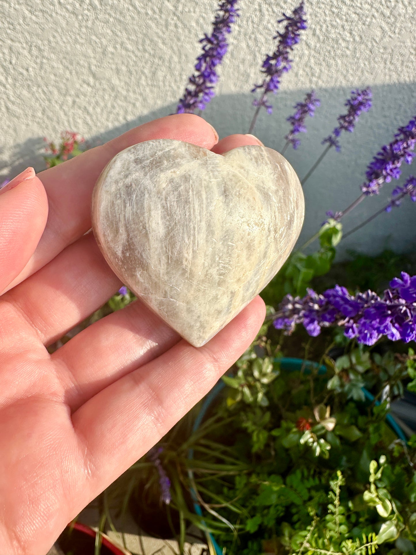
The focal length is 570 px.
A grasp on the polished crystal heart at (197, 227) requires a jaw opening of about 5 cm.
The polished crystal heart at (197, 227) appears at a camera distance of 14 cm.
